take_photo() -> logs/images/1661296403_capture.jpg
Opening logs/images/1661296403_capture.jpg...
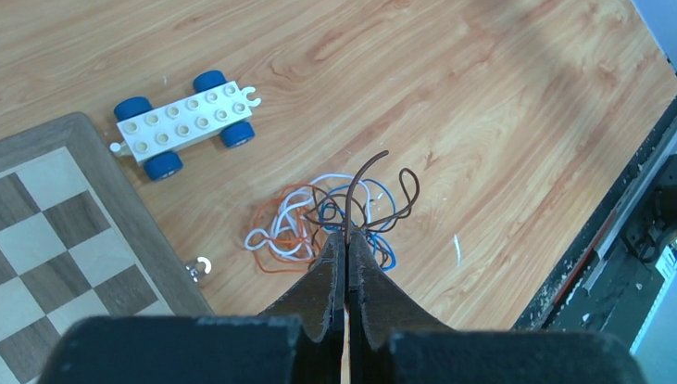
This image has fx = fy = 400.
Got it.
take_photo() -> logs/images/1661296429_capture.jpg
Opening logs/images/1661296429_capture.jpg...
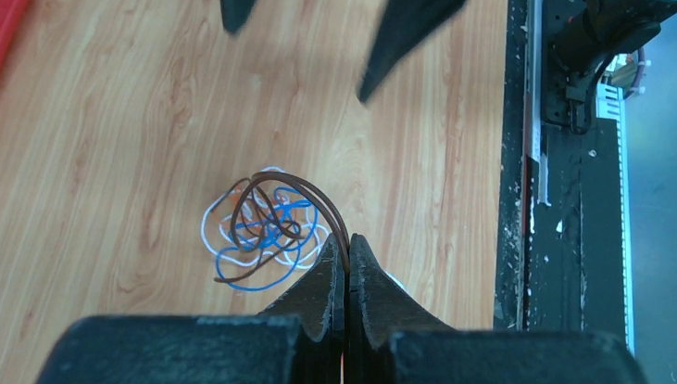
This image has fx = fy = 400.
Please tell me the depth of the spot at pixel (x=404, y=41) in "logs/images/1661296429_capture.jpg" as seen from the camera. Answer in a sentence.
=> The distance from the camera to the spot at pixel (x=404, y=41) in "logs/images/1661296429_capture.jpg" is 19.3 cm.
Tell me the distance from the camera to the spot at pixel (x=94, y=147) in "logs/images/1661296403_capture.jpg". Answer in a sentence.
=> Looking through the camera, the spot at pixel (x=94, y=147) in "logs/images/1661296403_capture.jpg" is about 29.0 cm away.
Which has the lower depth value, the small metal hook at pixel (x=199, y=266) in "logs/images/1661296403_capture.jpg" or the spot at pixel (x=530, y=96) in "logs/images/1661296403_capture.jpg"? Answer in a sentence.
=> Of the small metal hook at pixel (x=199, y=266) in "logs/images/1661296403_capture.jpg" and the spot at pixel (x=530, y=96) in "logs/images/1661296403_capture.jpg", the one in front from the camera's view is the small metal hook at pixel (x=199, y=266) in "logs/images/1661296403_capture.jpg".
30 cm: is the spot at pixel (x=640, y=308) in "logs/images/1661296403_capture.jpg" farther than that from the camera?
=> yes
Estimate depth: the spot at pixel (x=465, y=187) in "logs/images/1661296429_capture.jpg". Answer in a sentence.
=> The spot at pixel (x=465, y=187) in "logs/images/1661296429_capture.jpg" sits 45.2 cm from the camera.
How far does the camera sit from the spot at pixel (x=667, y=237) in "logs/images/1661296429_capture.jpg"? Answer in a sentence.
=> Seen from the camera, the spot at pixel (x=667, y=237) in "logs/images/1661296429_capture.jpg" lies at a depth of 46.7 cm.
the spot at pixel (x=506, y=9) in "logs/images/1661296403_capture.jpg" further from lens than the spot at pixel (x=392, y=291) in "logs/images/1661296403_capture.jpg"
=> yes
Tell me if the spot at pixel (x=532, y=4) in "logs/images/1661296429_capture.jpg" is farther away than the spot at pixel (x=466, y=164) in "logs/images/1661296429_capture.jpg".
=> yes
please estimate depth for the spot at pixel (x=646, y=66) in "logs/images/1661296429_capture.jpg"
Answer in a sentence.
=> The camera's distance to the spot at pixel (x=646, y=66) in "logs/images/1661296429_capture.jpg" comes out to 51.5 cm.
